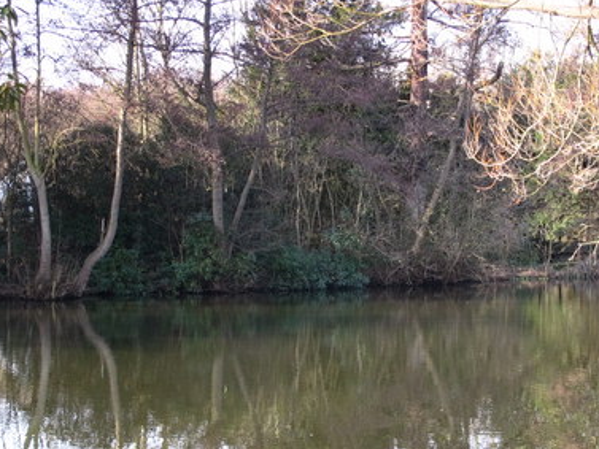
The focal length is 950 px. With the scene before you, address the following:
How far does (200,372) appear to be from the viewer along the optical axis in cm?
1370

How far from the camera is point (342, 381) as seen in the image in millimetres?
13067

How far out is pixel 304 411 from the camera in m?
11.2

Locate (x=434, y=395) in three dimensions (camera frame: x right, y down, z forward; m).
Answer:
(1.73, 2.20, 12.09)

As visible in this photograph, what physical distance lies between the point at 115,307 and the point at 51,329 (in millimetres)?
3918

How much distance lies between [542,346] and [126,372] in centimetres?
711

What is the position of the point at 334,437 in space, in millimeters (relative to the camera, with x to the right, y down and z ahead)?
(370, 2244, 9964)

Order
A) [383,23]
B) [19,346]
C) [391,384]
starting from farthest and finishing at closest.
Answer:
[383,23], [19,346], [391,384]

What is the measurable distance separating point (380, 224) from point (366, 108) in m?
3.33

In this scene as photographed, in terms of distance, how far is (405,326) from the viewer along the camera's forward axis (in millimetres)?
18512

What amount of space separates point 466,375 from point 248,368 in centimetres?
319

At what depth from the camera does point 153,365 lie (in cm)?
1414

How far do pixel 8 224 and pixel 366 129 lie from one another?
9.84 metres

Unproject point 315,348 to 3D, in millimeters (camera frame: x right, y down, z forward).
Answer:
(267, 2067, 15774)

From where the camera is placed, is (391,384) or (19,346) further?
(19,346)

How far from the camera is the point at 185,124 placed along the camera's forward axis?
2435cm

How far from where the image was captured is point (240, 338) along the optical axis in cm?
1685

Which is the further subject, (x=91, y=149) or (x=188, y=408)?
(x=91, y=149)

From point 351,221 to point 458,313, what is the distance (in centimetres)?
688

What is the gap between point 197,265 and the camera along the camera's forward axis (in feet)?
80.1

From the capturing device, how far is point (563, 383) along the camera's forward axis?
42.2 ft

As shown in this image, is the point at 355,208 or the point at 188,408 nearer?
the point at 188,408

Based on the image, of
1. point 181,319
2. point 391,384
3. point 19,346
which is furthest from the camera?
point 181,319
